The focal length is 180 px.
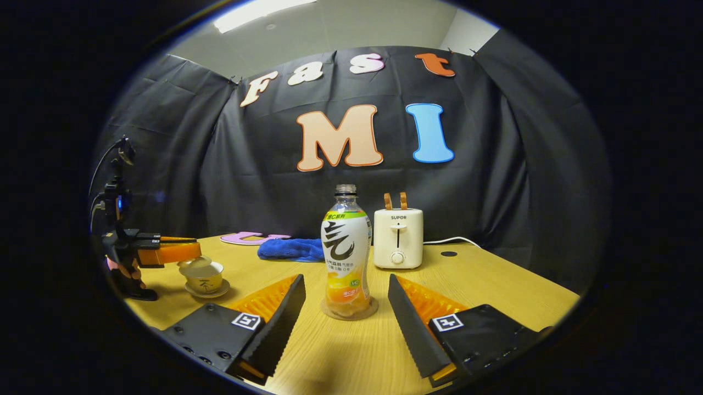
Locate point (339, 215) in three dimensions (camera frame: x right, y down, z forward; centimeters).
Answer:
(-1.6, 1.9, 21.8)

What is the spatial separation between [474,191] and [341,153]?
61.3 centimetres

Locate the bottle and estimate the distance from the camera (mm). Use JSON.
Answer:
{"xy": [345, 255], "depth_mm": 214}

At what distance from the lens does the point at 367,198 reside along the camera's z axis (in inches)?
29.50

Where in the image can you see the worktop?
(494, 286)

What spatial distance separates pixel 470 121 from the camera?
1.973 feet

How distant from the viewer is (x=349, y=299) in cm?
21.9

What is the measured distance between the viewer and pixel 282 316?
7.9 cm

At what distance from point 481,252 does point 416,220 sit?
336mm

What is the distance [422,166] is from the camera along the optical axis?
68.5cm

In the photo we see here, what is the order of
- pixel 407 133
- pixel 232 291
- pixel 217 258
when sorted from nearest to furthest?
pixel 232 291 → pixel 217 258 → pixel 407 133

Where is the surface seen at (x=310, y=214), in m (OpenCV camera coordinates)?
(-0.191, 0.063, 0.790)

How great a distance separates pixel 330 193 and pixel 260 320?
714mm

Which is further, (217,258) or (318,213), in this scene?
(318,213)

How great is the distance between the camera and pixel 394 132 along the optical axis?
70.8 cm

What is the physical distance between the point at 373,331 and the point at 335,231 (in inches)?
6.93

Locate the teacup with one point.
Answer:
(205,278)

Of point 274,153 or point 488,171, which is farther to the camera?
point 274,153

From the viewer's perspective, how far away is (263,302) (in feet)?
0.29

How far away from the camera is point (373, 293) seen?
1.015ft
